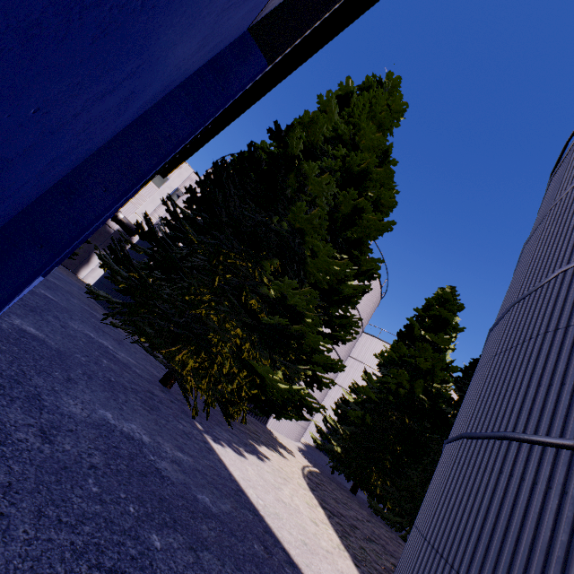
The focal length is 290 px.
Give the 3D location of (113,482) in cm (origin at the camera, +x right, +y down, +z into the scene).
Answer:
(-155, 175, 257)

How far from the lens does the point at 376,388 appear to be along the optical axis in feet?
49.1

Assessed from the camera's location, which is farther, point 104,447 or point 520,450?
point 520,450

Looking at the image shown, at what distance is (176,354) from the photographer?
6.49 m

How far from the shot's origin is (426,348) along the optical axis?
47.1ft

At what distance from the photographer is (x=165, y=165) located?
41.6 feet

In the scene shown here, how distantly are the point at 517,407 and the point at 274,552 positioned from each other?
3.82 m

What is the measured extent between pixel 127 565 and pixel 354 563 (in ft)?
15.0

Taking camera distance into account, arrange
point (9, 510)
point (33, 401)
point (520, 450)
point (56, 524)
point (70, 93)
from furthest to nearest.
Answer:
1. point (520, 450)
2. point (33, 401)
3. point (56, 524)
4. point (9, 510)
5. point (70, 93)

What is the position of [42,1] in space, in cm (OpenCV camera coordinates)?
(-78, -91, 91)

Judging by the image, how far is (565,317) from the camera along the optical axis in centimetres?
431

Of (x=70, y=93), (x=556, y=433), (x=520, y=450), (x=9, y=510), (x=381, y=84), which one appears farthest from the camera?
(x=381, y=84)

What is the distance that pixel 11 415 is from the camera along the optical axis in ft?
8.12

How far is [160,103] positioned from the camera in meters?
3.41

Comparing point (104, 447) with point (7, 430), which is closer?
point (7, 430)

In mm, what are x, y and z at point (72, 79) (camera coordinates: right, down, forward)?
(-1090, -1053, 1456)

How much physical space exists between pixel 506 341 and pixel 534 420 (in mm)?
2321

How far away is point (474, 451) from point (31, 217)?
22.1 feet

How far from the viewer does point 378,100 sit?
970 centimetres

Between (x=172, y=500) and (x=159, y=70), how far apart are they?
13.3 feet

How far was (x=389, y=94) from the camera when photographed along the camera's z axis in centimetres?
1115

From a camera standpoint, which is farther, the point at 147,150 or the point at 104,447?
the point at 147,150

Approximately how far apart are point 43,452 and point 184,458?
84.6 inches
